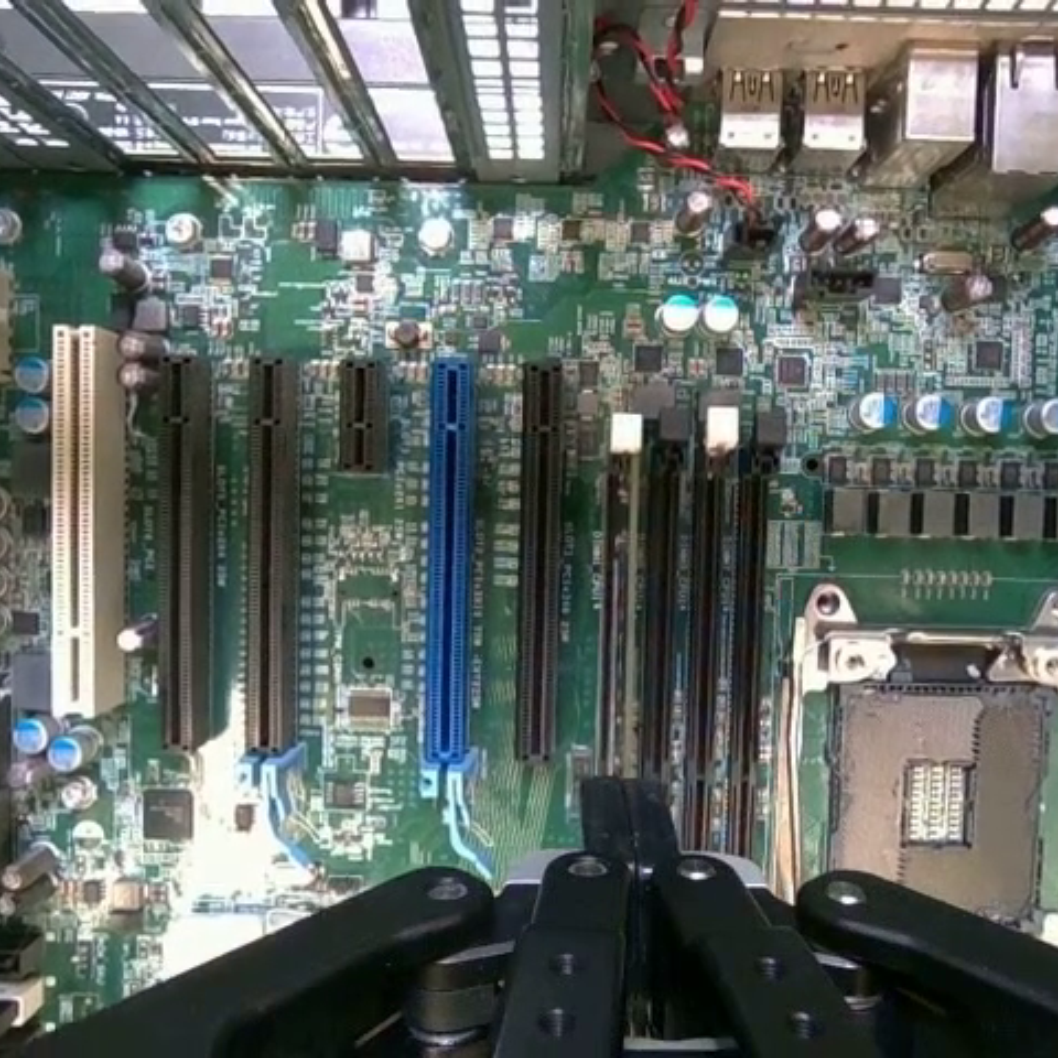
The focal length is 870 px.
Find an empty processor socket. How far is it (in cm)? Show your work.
Position in the image: (944, 774)
Edges: (833, 788), (1037, 803)
Size in the image = sqrt((1037 - 833)^2 + (803 - 788)^2) = 205 px
Real size ≈ 4.9 cm
Depth = focal length * real size / size in the image = 870 * 4.9 / 205 = 20.8 cm
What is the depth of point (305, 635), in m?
0.204
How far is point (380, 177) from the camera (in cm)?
20.0
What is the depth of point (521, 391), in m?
0.201
